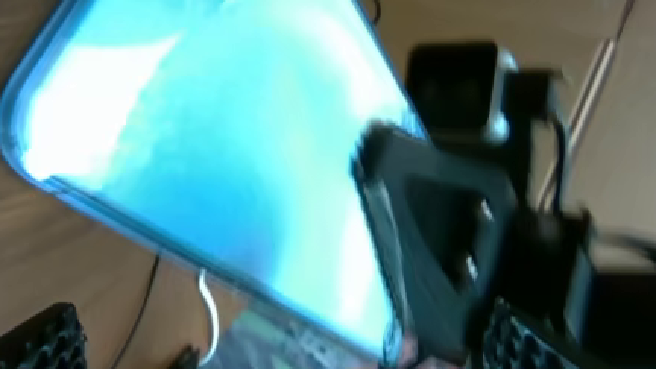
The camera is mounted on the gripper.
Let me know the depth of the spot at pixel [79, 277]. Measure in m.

Around 0.412 metres.

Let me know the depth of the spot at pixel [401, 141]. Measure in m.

Around 0.141 metres.

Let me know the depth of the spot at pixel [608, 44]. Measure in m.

Around 0.805 metres.

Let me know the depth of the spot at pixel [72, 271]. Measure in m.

Around 0.399 metres.

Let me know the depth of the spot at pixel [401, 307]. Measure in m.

Around 0.161 metres.

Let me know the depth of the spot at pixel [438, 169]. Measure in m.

Around 0.158 metres.

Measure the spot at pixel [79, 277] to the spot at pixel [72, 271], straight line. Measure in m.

They're about 0.014 metres apart.

